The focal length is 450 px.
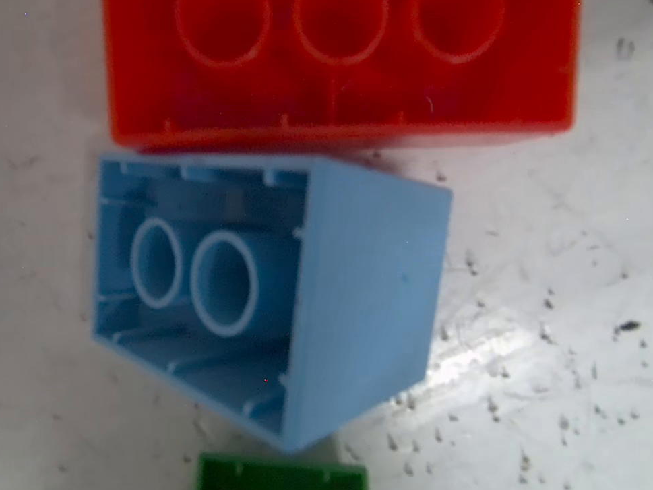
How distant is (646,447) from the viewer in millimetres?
102

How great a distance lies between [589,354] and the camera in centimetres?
9.9

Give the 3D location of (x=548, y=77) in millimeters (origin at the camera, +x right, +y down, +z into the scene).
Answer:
(30, -22, 69)

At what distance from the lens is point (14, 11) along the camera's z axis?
7.7 centimetres

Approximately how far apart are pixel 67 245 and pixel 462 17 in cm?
7.6

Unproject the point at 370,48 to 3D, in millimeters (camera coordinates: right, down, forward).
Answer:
(6, -25, 65)

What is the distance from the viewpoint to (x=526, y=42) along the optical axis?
71 mm

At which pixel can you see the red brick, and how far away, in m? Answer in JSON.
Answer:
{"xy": [341, 19], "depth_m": 0.071}

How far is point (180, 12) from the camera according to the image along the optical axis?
0.061m

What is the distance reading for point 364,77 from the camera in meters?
0.072

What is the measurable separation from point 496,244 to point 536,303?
0.014 metres

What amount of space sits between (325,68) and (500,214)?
0.046 meters

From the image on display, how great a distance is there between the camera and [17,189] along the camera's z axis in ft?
0.261

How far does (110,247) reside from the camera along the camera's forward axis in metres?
0.075

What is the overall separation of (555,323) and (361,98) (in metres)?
0.059
